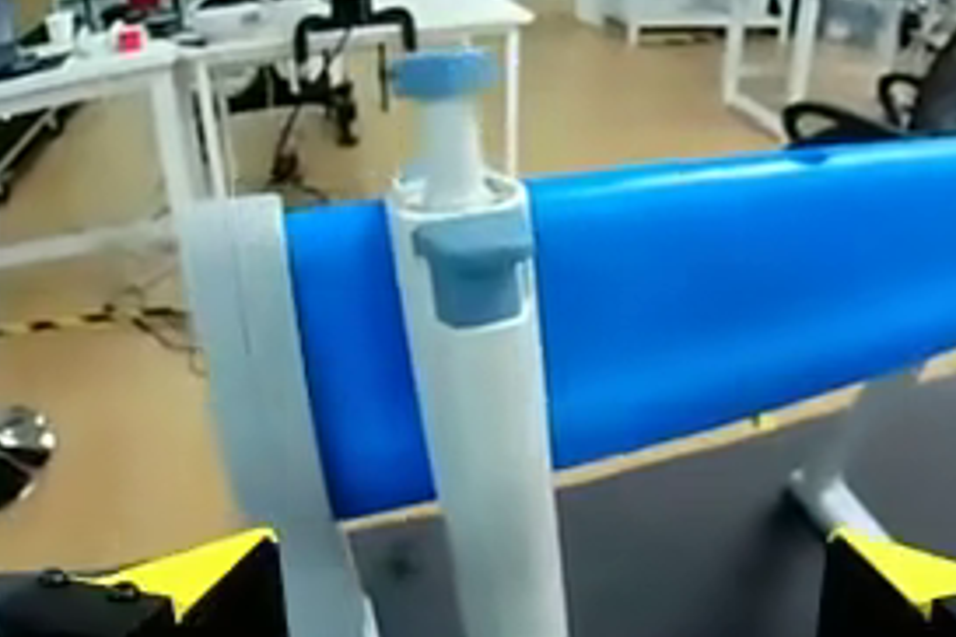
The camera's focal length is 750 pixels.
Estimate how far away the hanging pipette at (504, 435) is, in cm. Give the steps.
Actual size ≈ 2.3 cm
Edge pixels: (427, 443), (548, 431)
Apparent size = √((548 − 427)² + (443 − 431)²) = 122 px
Depth = focal length × actual size / apparent size = 750 × 2.3 / 122 = 14.1 cm
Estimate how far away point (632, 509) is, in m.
0.42
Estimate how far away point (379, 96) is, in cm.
336.0
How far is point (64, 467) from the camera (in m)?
1.34
